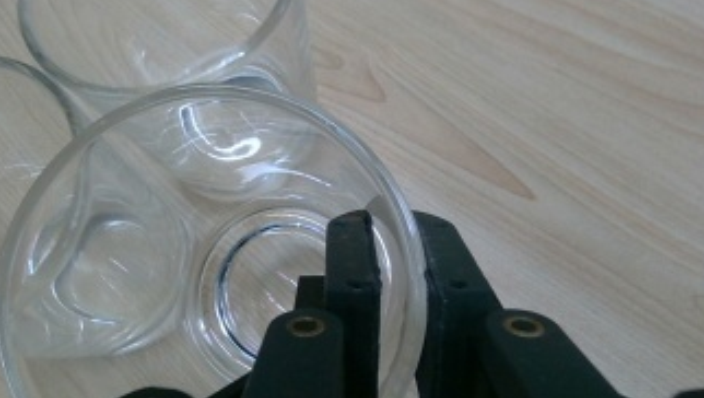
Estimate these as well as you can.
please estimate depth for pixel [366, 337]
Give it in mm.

77

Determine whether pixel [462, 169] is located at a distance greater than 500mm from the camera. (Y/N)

N

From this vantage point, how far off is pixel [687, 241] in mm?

172

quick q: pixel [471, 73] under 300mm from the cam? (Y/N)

Y

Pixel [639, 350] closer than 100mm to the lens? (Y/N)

N

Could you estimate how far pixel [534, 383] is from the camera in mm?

59

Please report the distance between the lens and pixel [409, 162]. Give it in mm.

191

